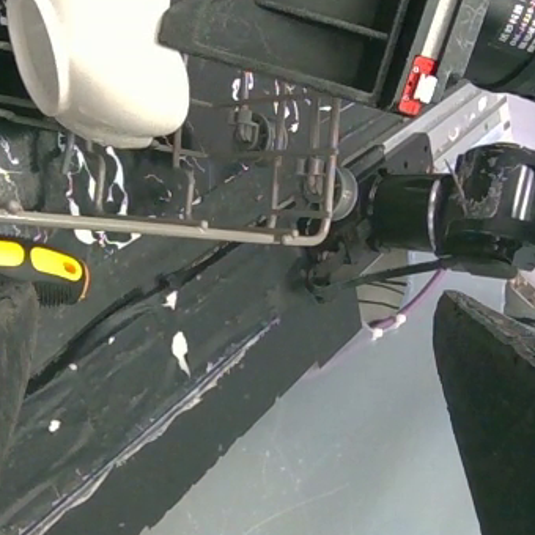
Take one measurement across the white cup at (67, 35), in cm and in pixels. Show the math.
True size ≈ 5.6 cm
Opposite edges: (13, 46), (160, 17)
Size in the image = √((160 - 13)² + (46 - 17)²) = 150 px
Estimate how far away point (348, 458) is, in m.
0.555
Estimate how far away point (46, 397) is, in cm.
34.1
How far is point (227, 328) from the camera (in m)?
0.437
